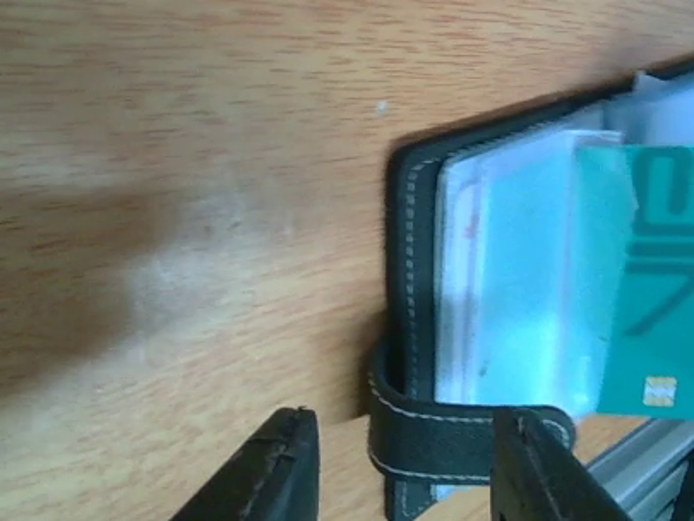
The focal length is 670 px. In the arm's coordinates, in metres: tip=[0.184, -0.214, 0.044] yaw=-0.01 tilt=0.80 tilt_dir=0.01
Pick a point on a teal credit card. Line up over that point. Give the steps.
Teal credit card: pixel (686, 230)
Where the gripper would land: (249, 330)
Error right in the picture: about 0.104 m
Error up in the picture: about -0.004 m
Picture right, in the arm's axes = (cos(yaw), sin(yaw)) = (cos(-0.01), sin(-0.01)) = (1.000, -0.010)
Picture up, in the arm's axes = (-sin(yaw), cos(yaw)) = (0.010, 1.000)
Move = error right * picture right + error up * picture up = 0.104 * (1.000, -0.010) + (-0.004) * (0.010, 1.000) = (0.104, -0.005) m
Goal = tip + move = (0.184, -0.214) + (0.104, -0.005) = (0.288, -0.219) m
Length of the move = sqrt(0.104^2 + (-0.005)^2) = 0.104 m
Already lined up (within 0.02 m)? 0.104 >= 0.02, so no
